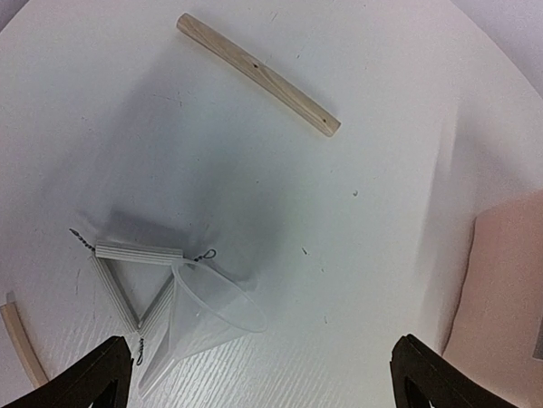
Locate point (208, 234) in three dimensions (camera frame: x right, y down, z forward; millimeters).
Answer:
(-41, 20, 200)

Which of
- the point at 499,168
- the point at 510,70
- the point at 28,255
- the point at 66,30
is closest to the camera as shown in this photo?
the point at 28,255

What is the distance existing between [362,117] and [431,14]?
227 millimetres

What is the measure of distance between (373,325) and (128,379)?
0.630 feet

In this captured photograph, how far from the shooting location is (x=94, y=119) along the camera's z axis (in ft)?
0.614

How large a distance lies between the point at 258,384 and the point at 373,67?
0.941ft

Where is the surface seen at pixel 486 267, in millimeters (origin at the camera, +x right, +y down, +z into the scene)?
(198, 59, 233)

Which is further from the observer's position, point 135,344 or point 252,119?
point 252,119

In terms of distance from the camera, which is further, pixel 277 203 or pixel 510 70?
pixel 510 70

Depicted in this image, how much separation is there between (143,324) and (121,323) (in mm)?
15

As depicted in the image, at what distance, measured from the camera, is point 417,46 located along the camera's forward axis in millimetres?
291

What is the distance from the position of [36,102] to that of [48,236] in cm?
10.2

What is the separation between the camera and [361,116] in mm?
249

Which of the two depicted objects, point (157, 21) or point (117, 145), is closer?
point (117, 145)

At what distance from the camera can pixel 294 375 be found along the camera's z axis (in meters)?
0.201

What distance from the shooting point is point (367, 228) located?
0.234 meters

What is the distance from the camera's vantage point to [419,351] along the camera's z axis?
0.079 metres

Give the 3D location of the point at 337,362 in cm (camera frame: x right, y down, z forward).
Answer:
(5.1, 12.1, 21.2)

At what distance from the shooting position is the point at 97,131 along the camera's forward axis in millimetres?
187

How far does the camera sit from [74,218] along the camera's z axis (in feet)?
0.573

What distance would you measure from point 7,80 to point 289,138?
0.772ft

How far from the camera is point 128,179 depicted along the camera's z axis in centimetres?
18.9

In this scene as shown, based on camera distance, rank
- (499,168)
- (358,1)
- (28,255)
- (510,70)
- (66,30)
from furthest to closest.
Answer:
1. (510,70)
2. (499,168)
3. (358,1)
4. (66,30)
5. (28,255)
